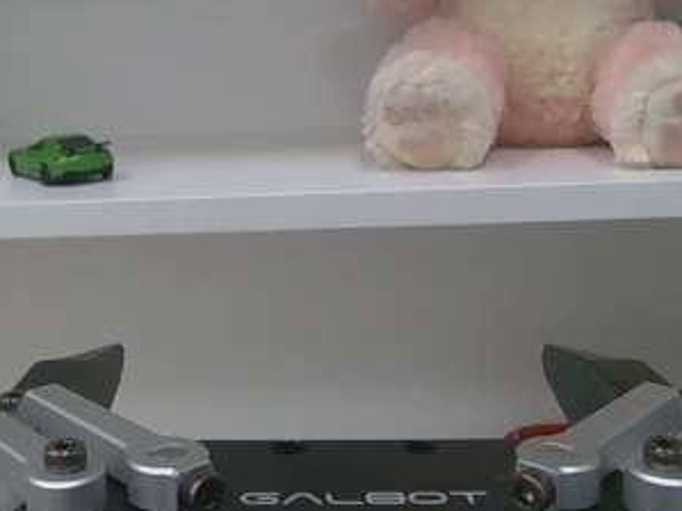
[request] Is pixel (571, 181) nearer to the point the photo was taken from than pixel (140, 407)?
(a) No (b) Yes
[reply] b
[request] Hey, which is nearer the camera, pixel (475, 128) or pixel (240, 320)?
(a) pixel (475, 128) (b) pixel (240, 320)
[reply] a
[request] Estimate depth: the tiny green toy car at (60, 158).
(a) 39 inches (b) 18 inches
[reply] b
[request] how far is the tiny green toy car at (60, 158) from pixel (443, 315) in real life
(a) 28 inches (b) 6 inches (c) 13 inches
[reply] c
[request] What's the camera's distance to pixel (607, 233)?
(a) 6 inches (b) 12 inches (c) 26 inches (d) 3 inches
[reply] c
[request] Pixel (621, 101): more than 7.7 inches from the lens or not?
(a) Yes (b) No
[reply] a
[request] Please verify whether the lens is less than 20 inches from pixel (443, 315).
(a) No (b) Yes
[reply] a
